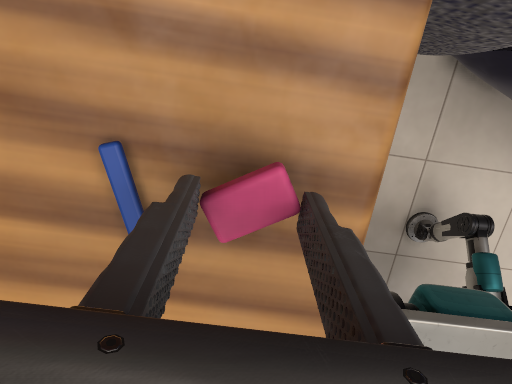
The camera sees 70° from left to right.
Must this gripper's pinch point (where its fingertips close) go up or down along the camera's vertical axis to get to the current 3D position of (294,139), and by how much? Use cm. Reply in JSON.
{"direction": "up", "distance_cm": 4.0}

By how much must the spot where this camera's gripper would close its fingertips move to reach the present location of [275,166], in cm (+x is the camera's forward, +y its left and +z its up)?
(-1.7, -1.4, 2.0)

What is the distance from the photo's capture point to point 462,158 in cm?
108.8

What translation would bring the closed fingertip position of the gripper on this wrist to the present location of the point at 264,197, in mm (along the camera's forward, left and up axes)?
(-15, -8, 3)

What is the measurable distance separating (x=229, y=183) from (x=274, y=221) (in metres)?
0.03

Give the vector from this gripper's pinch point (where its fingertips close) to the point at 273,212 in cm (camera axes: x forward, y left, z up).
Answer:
(-1.2, -1.3, -0.5)

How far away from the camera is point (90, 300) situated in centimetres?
9.3

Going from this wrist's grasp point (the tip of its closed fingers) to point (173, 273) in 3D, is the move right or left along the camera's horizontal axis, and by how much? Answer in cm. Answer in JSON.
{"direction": "left", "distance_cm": 2.8}

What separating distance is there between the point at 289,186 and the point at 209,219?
4.7 cm

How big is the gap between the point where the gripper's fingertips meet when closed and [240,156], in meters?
0.04

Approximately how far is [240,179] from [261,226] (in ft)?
0.09

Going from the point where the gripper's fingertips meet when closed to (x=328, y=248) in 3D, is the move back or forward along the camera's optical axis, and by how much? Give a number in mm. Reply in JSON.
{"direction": "back", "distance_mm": 65}

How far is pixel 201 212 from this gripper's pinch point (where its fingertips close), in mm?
51

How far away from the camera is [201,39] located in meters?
0.21

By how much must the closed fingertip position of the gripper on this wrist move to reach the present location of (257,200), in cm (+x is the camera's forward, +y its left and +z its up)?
(-1.5, -0.4, 0.2)

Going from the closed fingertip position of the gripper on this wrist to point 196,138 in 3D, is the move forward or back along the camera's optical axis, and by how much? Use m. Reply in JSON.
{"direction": "forward", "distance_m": 0.021}

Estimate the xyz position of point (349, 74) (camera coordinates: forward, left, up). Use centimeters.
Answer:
(21.8, -5.6, 7.0)

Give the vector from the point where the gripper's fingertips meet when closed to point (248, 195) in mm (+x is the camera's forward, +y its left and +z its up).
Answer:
(-16, 0, 5)

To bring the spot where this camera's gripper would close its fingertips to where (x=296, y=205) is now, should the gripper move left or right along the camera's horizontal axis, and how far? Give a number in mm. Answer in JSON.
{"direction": "right", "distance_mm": 25}

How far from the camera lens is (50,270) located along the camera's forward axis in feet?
0.85
